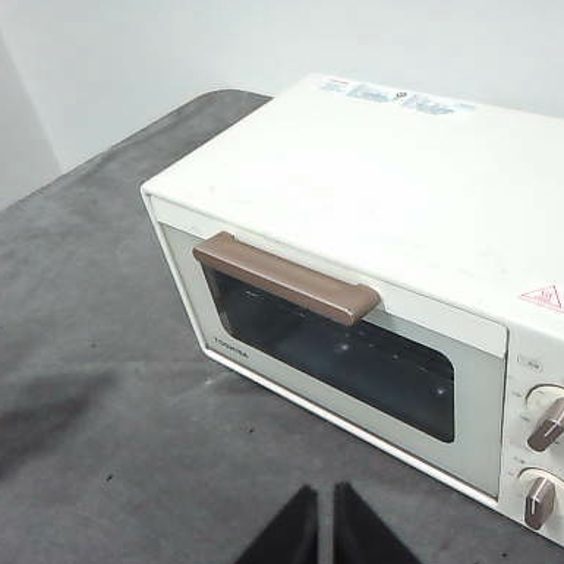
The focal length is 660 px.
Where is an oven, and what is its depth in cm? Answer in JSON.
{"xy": [456, 277], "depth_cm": 35.9}
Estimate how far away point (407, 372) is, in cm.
42.8
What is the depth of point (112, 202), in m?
0.880
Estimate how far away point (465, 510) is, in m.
0.487
